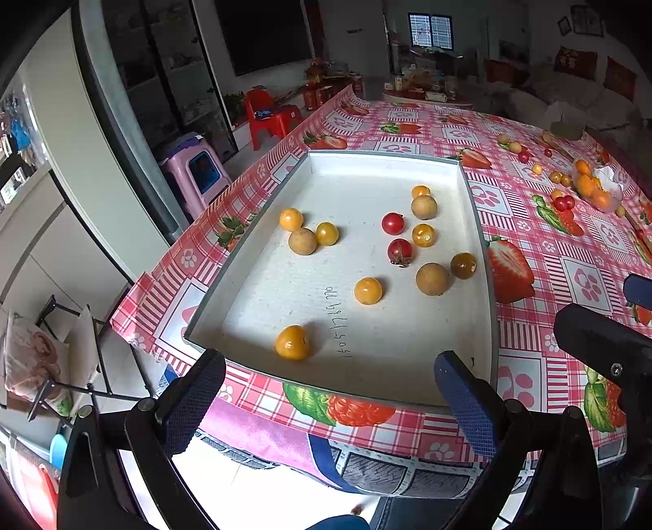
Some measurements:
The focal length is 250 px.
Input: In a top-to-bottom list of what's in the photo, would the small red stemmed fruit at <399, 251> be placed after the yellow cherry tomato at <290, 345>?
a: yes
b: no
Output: b
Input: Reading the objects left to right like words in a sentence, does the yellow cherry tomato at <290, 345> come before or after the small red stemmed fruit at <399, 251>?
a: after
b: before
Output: b
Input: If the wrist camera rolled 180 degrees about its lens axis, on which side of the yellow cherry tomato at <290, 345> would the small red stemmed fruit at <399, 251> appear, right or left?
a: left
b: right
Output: a
